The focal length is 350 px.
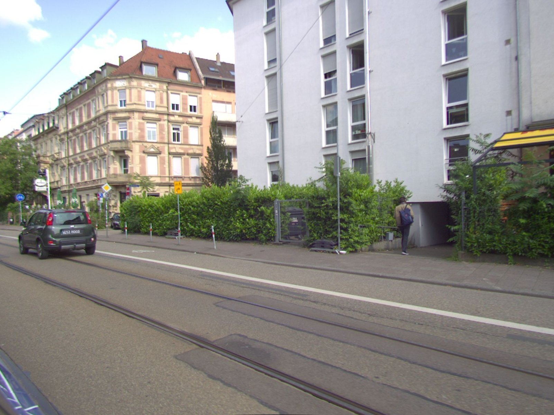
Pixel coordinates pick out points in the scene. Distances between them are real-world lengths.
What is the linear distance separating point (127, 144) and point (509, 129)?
34.4m

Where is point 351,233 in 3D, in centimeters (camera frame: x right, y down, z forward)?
(244, 85, 1136)

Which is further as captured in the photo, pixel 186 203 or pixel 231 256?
pixel 186 203

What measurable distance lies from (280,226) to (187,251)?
12.2 ft

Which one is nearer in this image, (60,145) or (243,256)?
(243,256)

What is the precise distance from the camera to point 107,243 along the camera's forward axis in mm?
10961

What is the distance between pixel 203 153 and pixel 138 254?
96.3 ft

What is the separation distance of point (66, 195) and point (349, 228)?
155ft

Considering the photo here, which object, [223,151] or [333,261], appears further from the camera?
[223,151]

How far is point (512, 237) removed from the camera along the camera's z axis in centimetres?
859

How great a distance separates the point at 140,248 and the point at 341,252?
9101 millimetres

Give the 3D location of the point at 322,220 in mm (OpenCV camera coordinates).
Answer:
(1626, 456, 12246)

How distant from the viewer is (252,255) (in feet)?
39.1

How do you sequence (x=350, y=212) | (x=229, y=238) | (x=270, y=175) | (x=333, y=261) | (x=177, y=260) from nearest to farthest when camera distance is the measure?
(x=333, y=261), (x=177, y=260), (x=350, y=212), (x=229, y=238), (x=270, y=175)

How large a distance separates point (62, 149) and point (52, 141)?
15.0 feet

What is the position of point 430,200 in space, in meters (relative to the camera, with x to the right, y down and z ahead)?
(6.83, -0.32, 15.38)

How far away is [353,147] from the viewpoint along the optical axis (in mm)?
17835

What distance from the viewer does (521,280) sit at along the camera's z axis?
7020mm

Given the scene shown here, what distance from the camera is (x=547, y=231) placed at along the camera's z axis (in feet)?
26.2

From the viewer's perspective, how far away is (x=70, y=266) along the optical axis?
956 cm

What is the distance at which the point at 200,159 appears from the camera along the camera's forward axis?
40437mm

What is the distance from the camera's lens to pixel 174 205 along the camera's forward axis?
18186mm

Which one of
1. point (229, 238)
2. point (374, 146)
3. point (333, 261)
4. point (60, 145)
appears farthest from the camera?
point (60, 145)
